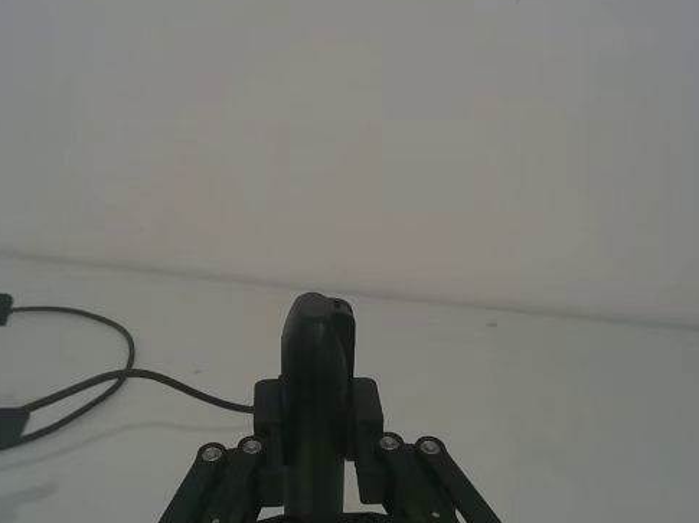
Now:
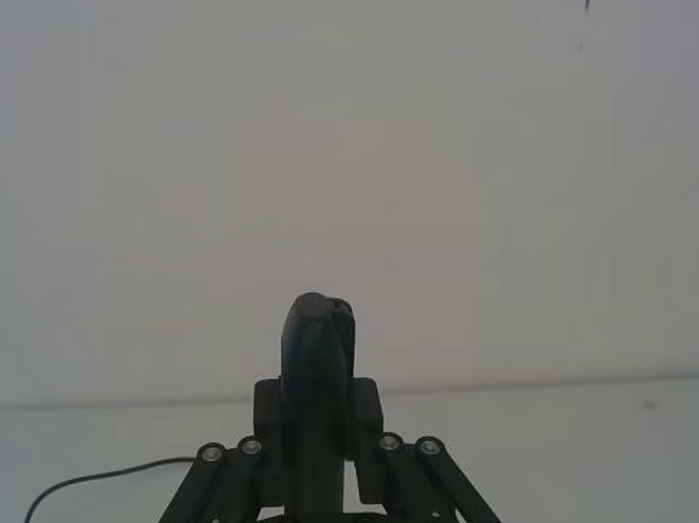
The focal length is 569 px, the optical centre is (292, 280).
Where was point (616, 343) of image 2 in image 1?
[482, 269]
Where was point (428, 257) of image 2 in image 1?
[346, 153]
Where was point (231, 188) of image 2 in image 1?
[175, 37]
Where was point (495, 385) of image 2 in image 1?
[373, 290]
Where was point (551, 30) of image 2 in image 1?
out of view
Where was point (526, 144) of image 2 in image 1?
[457, 66]
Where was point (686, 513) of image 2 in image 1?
[509, 395]
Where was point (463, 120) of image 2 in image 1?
[409, 27]
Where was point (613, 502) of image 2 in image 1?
[456, 382]
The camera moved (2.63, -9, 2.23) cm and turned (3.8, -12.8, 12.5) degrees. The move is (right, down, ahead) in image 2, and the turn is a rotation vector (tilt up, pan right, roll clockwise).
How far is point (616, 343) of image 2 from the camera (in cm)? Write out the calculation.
In image 1: (482, 269)
Lens distortion: small
Without the rotation = (482, 269) rotated by (-3.8, 12.8, -12.5) degrees = (632, 247)
Parallax in y = 247 − 343 = -96 px
Pixels from centre = 247 − 280 = -33 px
Depth = (focal length × move down − pixels from centre × move ahead) ÷ parallax = (569 × (-9) − (-33) × 2.23) ÷ (-96) = (-5121 − (-73.59)) ÷ (-96) = -5047.41 ÷ (-96) = 52.6 cm
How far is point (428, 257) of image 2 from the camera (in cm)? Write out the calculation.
In image 1: (346, 153)
Lens distortion: small
Without the rotation = (346, 153) rotated by (-3.8, 12.8, -12.5) degrees = (450, 165)
Parallax in y = 165 − 257 = -92 px
Pixels from centre = 165 − 280 = -115 px
Depth = (focal length × move down − pixels from centre × move ahead) ÷ parallax = (569 × (-9) − (-115) × 2.23) ÷ (-92) = (-5121 − (-256.45)) ÷ (-92) = -4864.55 ÷ (-92) = 52.9 cm
